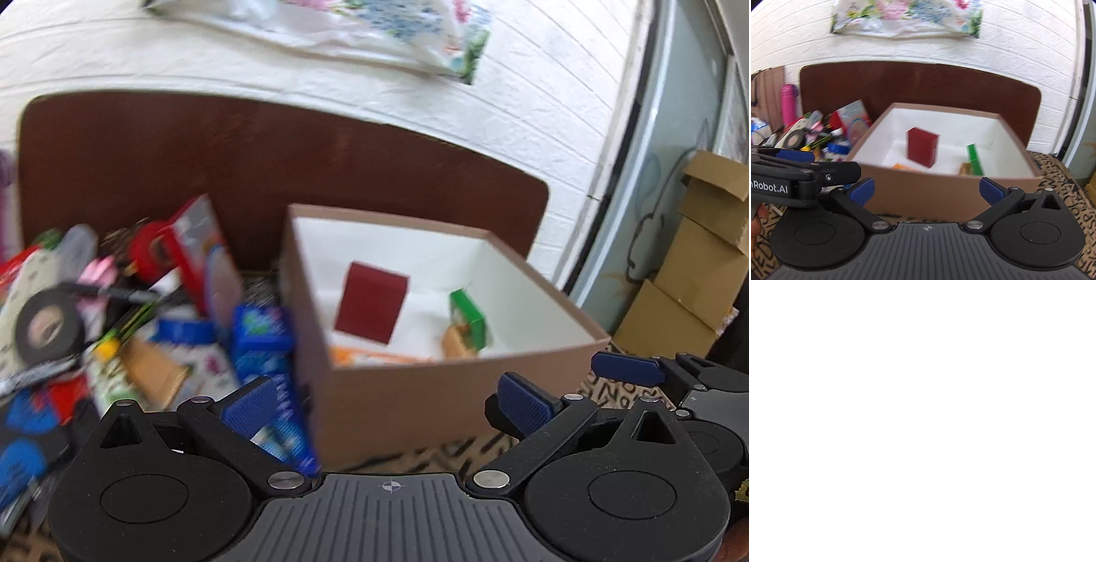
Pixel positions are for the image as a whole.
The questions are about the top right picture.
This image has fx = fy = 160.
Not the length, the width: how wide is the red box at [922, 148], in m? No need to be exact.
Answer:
0.07
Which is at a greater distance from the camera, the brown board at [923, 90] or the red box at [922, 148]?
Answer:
brown board
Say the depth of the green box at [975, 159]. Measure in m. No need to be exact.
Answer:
0.34
